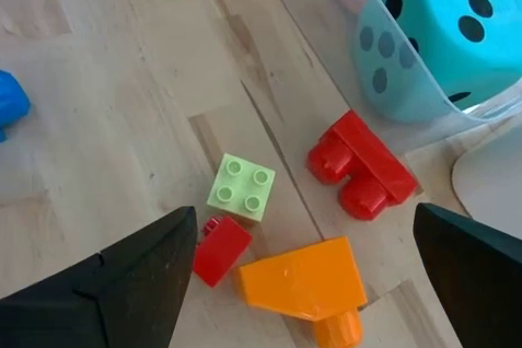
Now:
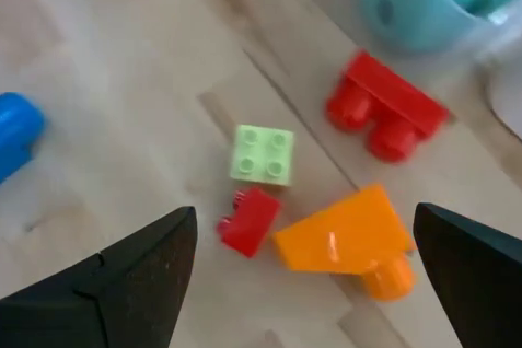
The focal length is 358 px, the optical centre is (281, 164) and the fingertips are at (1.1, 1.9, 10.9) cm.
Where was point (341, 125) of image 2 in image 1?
[320, 174]
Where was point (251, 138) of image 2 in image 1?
[234, 169]
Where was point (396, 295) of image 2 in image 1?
[341, 347]
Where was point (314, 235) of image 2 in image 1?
[277, 275]
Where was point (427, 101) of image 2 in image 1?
[400, 169]
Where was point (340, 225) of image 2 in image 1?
[303, 270]
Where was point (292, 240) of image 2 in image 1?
[255, 275]
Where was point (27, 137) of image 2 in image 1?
[8, 118]
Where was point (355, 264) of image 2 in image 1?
[309, 310]
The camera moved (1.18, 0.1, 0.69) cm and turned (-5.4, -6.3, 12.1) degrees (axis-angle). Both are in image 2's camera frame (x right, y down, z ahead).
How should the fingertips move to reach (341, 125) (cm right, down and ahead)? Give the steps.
Same point in image 1: (320, 174)
Lens distortion: small
Without the rotation = (320, 174) rotated by (5.4, 6.3, -12.1) degrees = (358, 128)
Parallax in x = 358 − 341 = 17 px
Pixels from centre = 358 − 281 = 77 px
Depth = (focal length × move right − pixels from centre × move ahead) / parallax = (358 × 1.18 − 77 × 0.69) / 17 = (422.44 − 53.13) / 17 = 369.31 / 17 = 21.7 cm
Right of the camera = (x − centre x) × depth / focal length = (341 − 281) × 21.7 / 358 = 3.6 cm
Down from the camera = (y − centre y) × depth / focal length = (125 − 164) × 21.7 / 358 = -2.4 cm
From the fingertips = (right, down, depth) − fingertips = (3.6, -2.4, 21.7) − (1.1, 1.9, 10.9) = (2.5, -4.3, 10.8) cm
Between the fingers? no
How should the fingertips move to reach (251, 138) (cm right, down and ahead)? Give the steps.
Same point in image 1: (234, 169)
Lens distortion: small
Without the rotation = (234, 169) rotated by (5.4, 6.3, -12.1) degrees = (272, 141)
Parallax in x = 272 − 251 = 21 px
Pixels from centre = 272 − 281 = -9 px
Depth = (focal length × move right − pixels from centre × move ahead) / parallax = (358 × 1.18 − (-9) × 0.69) / 21 = (422.44 − (-6.21)) / 21 = 428.65 / 21 = 20.4 cm
Right of the camera = (x − centre x) × depth / focal length = (251 − 281) × 20.4 / 358 = -1.7 cm
Down from the camera = (y − centre y) × depth / focal length = (138 − 164) × 20.4 / 358 = -1.5 cm
From the fingertips = (right, down, depth) − fingertips = (-1.7, -1.5, 20.4) − (1.1, 1.9, 10.9) = (-2.8, -3.4, 9.5) cm
Between the fingers? no
